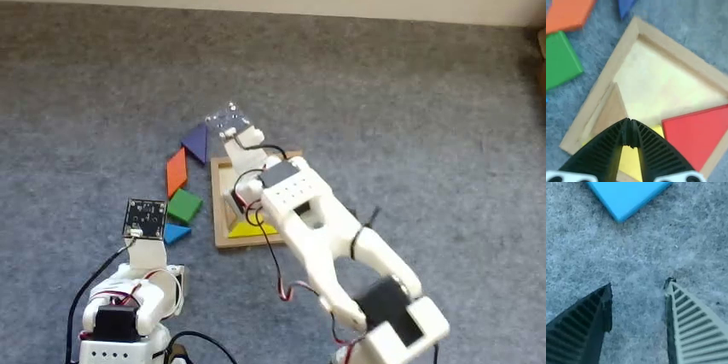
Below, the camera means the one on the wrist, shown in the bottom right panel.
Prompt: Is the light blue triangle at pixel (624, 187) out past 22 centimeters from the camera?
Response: No

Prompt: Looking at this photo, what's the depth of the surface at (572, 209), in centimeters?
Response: I'd estimate 12.6 centimeters.

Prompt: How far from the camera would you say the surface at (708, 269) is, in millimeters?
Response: About 129 millimeters.

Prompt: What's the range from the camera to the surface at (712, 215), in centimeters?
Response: Around 12.9 centimeters.

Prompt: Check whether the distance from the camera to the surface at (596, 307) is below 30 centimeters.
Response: Yes

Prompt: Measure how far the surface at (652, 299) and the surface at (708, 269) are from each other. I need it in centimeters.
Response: Roughly 2.8 centimeters in a straight line.

